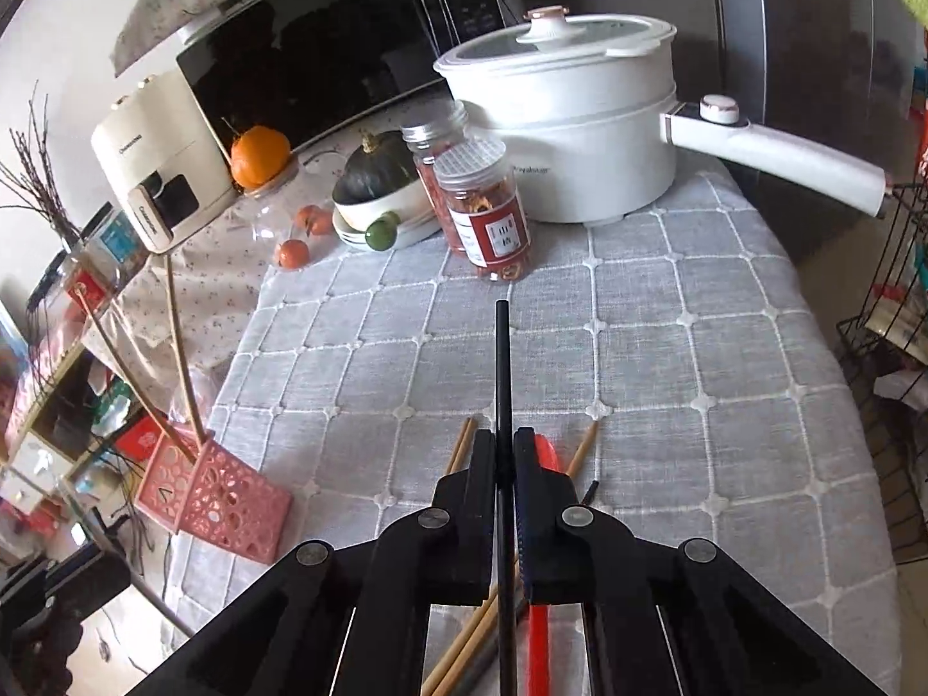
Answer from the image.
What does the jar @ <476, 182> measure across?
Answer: 5 cm
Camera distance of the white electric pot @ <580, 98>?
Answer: 25 cm
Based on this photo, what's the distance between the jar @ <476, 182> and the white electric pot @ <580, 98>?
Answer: 10 cm
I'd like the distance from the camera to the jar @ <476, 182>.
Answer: 26 cm
